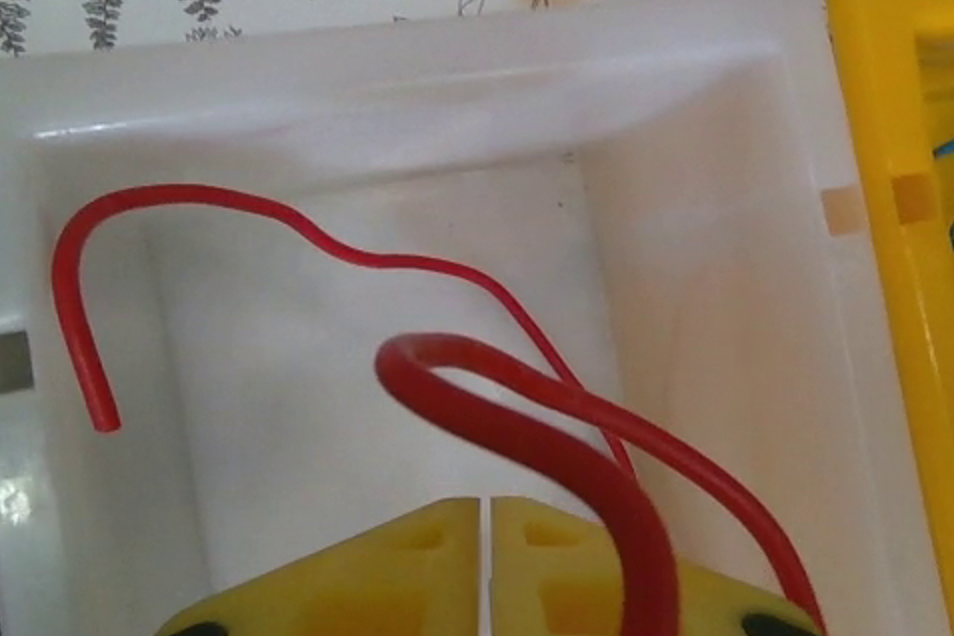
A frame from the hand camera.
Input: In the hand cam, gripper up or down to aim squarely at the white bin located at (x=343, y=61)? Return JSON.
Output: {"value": "up"}
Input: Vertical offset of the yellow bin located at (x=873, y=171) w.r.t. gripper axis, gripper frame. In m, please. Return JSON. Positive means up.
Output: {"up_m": 0.03}
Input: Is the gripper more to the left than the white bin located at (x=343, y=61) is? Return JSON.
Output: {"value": false}
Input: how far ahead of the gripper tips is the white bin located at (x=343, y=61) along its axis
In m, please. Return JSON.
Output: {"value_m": 0.03}
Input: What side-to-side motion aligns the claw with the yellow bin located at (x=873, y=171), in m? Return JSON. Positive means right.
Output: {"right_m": 0.06}
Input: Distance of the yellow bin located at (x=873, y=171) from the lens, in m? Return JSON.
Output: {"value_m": 0.11}
